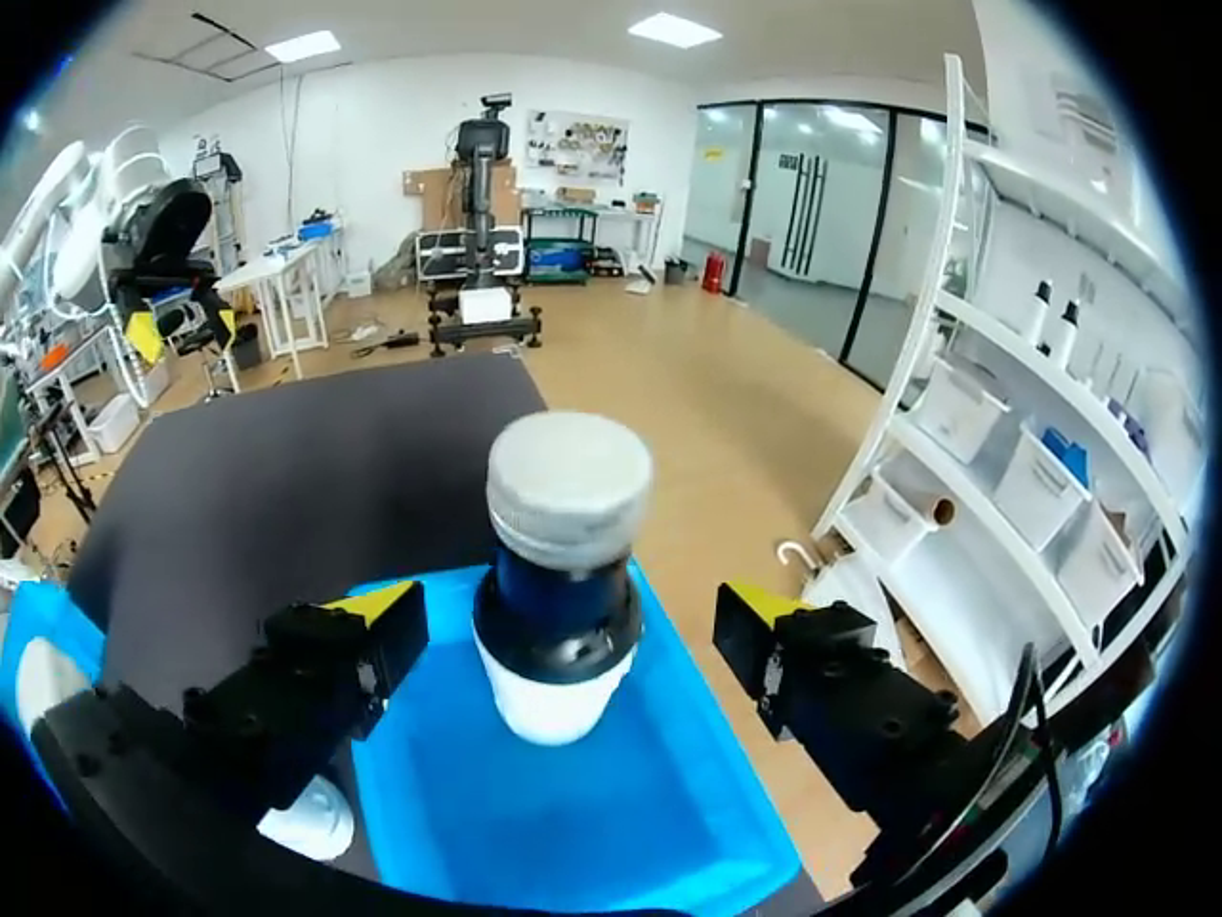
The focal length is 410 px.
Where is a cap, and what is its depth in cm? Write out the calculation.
Position in the image: (569, 476)
Edges: (487, 490), (650, 490)
Apparent span = 650 - 487 = 163 px
Physical span ~ 3.8 cm
Depth = focal length * physical span / apparent span = 410 * 3.8 / 163 = 9.6 cm
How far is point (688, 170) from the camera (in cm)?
379.8
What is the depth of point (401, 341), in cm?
236.4
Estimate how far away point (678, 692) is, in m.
0.181
